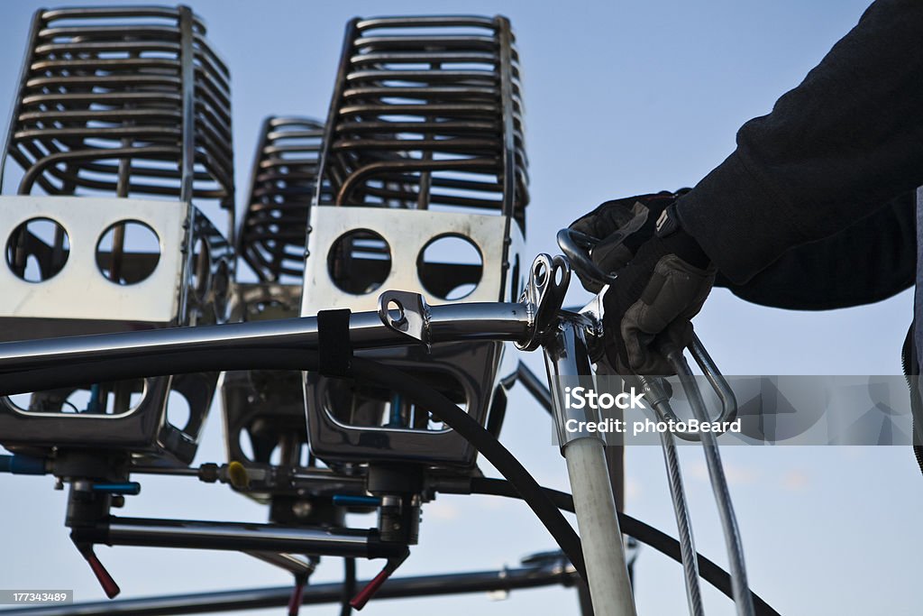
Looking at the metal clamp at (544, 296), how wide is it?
Roughly 0.1 ft.
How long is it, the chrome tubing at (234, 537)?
Roughly 1.2 ft.
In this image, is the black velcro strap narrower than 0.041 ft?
No.
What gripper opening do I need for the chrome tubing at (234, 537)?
Roughly 0.1 ft.
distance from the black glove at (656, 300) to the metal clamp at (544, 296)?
Roughly 0.3 ft.
